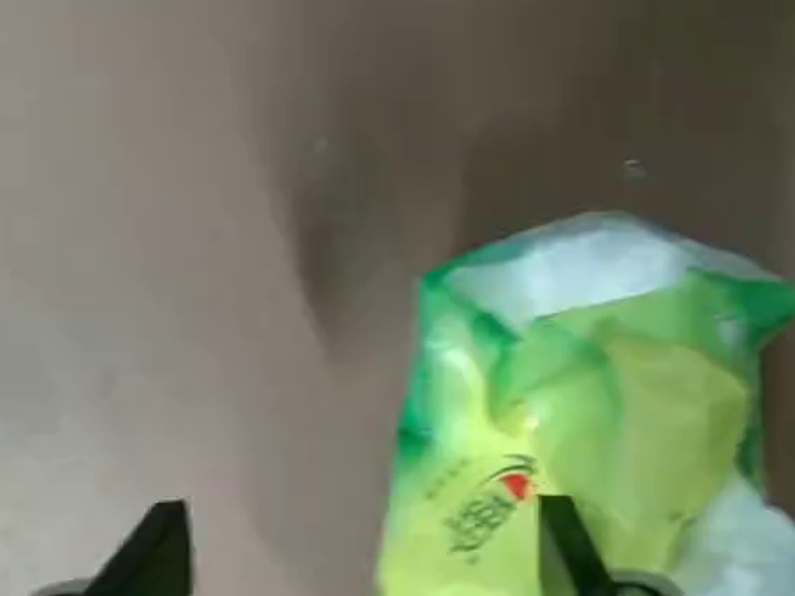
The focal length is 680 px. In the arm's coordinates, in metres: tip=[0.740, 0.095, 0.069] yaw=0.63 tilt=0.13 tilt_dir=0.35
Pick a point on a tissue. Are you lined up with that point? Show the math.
Tissue: at (590, 440)
Where the gripper would land: (357, 423)
Offset right in the picture: about 0.045 m
Offset up in the picture: about 0.022 m (measured parallel to the ground, though from here the point appears below the landing spot)
Picture right, in the arm's axes = (cos(yaw), sin(yaw)) = (cos(0.63), sin(0.63)) = (0.808, 0.589)
Picture up, in the arm's axes = (-sin(yaw), cos(yaw)) = (-0.589, 0.808)
Move = offset right * picture right + offset up * picture up = 0.045 * (0.808, 0.589) + 0.022 * (-0.589, 0.808) = (0.023, 0.044) m
Target = tip + move = (0.740, 0.095) + (0.023, 0.044) = (0.763, 0.139) m
Length of the move = sqrt(0.023^2 + 0.044^2) = 0.050 m
Lined up (within 0.02 m)? 0.050 >= 0.02, so no
